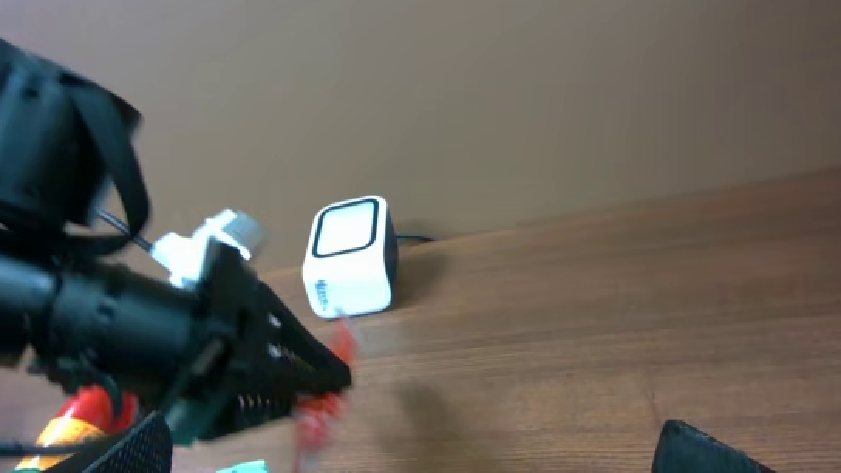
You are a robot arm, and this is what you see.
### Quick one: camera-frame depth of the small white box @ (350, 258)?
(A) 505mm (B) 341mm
A

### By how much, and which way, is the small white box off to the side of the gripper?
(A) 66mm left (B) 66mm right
A

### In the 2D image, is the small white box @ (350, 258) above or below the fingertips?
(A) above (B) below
A

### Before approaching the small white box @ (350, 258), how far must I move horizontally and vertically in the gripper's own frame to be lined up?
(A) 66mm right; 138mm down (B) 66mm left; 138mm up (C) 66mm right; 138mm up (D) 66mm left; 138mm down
D

